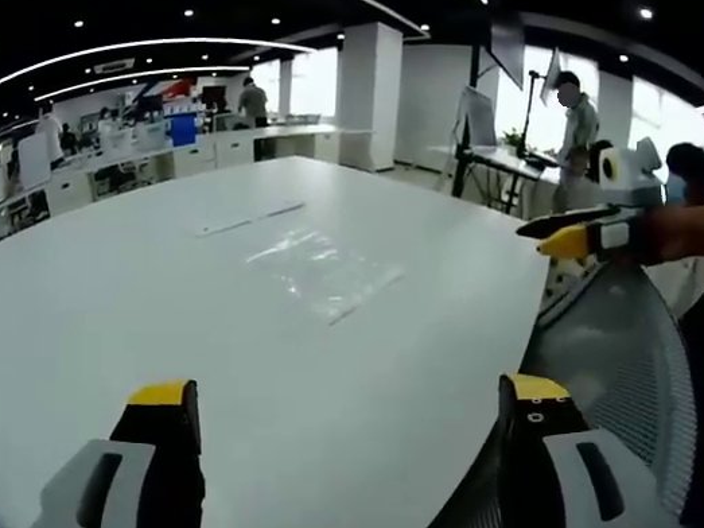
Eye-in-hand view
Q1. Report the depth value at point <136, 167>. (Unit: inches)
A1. 116.7

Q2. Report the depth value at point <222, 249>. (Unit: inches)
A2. 18.8

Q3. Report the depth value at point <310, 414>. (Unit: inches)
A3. 9.2

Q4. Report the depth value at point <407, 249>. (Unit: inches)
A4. 20.7

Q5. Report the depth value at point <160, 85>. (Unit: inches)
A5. 165.4

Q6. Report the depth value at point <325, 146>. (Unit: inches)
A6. 125.8

